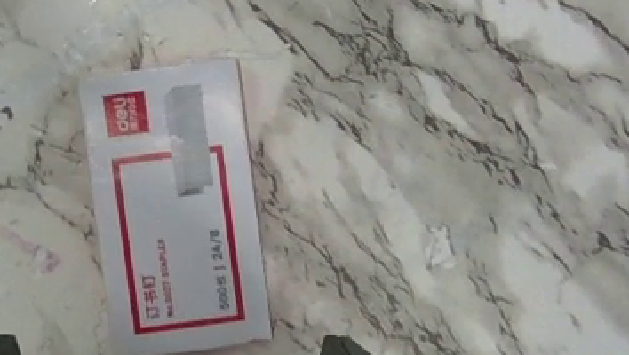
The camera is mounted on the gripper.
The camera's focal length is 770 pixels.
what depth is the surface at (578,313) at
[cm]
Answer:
20.9 centimeters.
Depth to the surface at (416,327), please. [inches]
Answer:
7.9 inches.
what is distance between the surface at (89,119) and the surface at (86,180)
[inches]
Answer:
0.7 inches.
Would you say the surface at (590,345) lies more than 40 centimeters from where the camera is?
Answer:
No.
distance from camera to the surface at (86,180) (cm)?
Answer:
19.0 centimeters.
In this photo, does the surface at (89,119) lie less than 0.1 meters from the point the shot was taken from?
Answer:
No.
